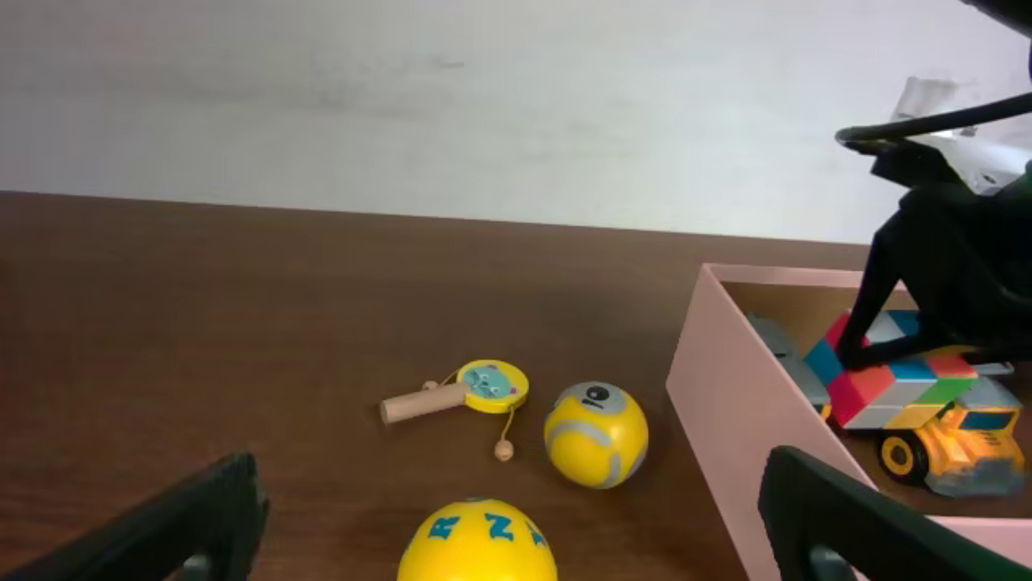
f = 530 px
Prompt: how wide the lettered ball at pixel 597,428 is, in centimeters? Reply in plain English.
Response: The width of the lettered ball at pixel 597,428 is 5.3 cm.

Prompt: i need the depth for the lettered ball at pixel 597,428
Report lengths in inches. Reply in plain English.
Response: Looking through the camera, the lettered ball at pixel 597,428 is about 10.7 in away.

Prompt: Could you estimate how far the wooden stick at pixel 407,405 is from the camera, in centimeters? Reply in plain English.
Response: From the viewpoint of this photo, the wooden stick at pixel 407,405 is 32.5 cm away.

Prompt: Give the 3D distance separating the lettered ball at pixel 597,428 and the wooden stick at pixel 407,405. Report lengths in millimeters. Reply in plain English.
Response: In the real scene, the lettered ball at pixel 597,428 and the wooden stick at pixel 407,405 are separated by 122 mm, point to point.

